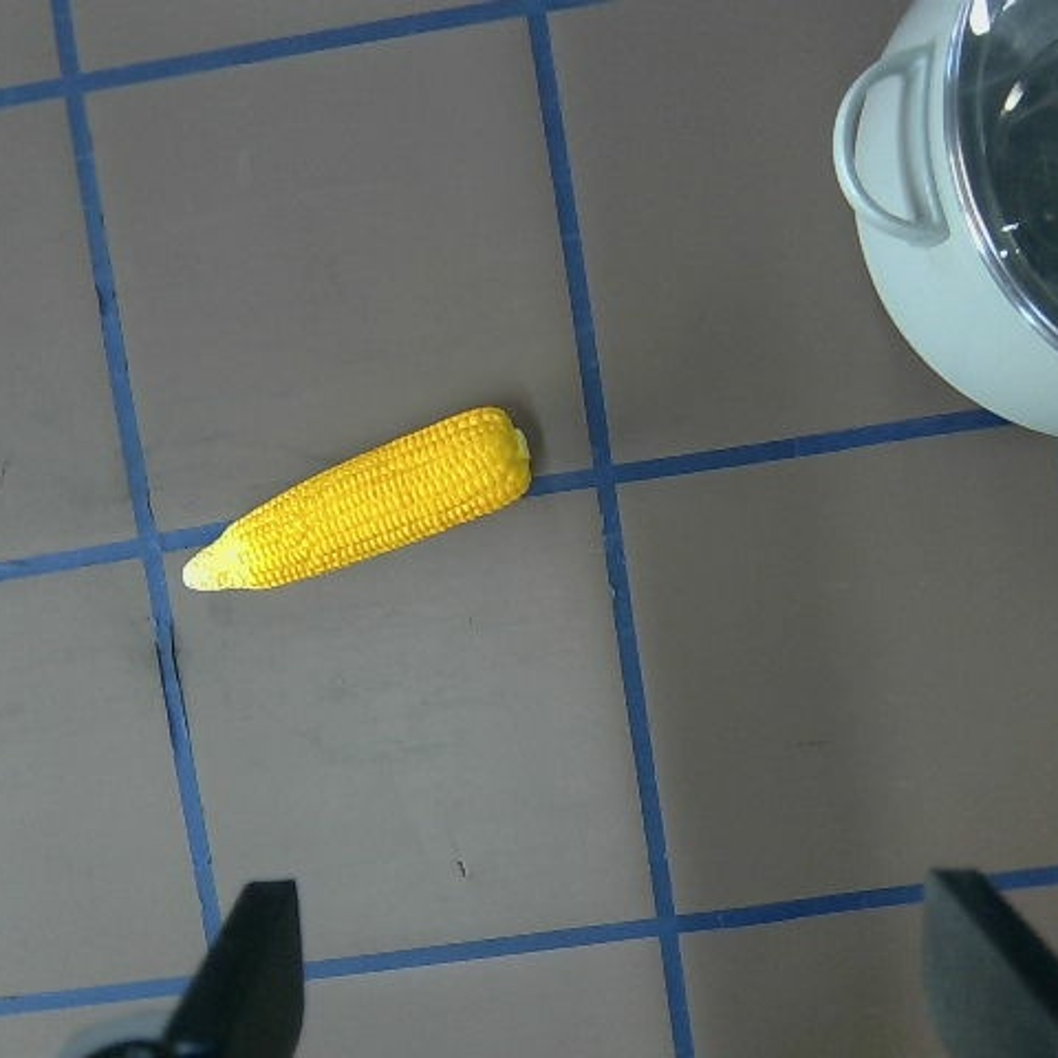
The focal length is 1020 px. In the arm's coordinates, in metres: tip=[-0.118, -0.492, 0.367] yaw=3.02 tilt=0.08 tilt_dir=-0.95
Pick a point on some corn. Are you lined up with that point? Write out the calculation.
Corn: at (452, 472)
Spot straight below the gripper: (586, 608)
Gap right in the image ≈ -0.062 m
Gap up in the image ≈ 0.070 m
Image right, in the arm's axes = (cos(yaw), sin(yaw)) = (cos(3.02), sin(3.02)) = (-0.993, 0.121)
Image up, in the arm's axes = (-sin(yaw), cos(yaw)) = (-0.121, -0.993)
Move = gap right × image right + gap up × image up = -0.062 × (-0.993, 0.121) + 0.070 × (-0.121, -0.993) = (0.053, -0.077) m
Goal = tip + move = (-0.118, -0.492) + (0.053, -0.077) = (-0.065, -0.569) m
Length of the move = √(0.053² + (-0.077)²) = 0.093 m
Lined up (within 0.02 m)? 0.093 ≥ 0.02, so no
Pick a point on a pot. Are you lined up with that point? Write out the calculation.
Pot: at (1030, 144)
Spot straight below the gripper: (586, 608)
Gap right in the image ≈ 0.198 m
Gap up in the image ≈ 0.212 m
Image right, in the arm's axes = (cos(yaw), sin(yaw)) = (cos(3.02), sin(3.02)) = (-0.993, 0.121)
Image up, in the arm's axes = (-sin(yaw), cos(yaw)) = (-0.121, -0.993)
Move = gap right × image right + gap up × image up = 0.198 × (-0.993, 0.121) + 0.212 × (-0.121, -0.993) = (-0.222, -0.187) m
Goal = tip + move = (-0.118, -0.492) + (-0.222, -0.187) = (-0.340, -0.679) m
Length of the move = √((-0.222)² + (-0.187)²) = 0.290 m
Lined up (within 0.02 m)? 0.290 ≥ 0.02, so no
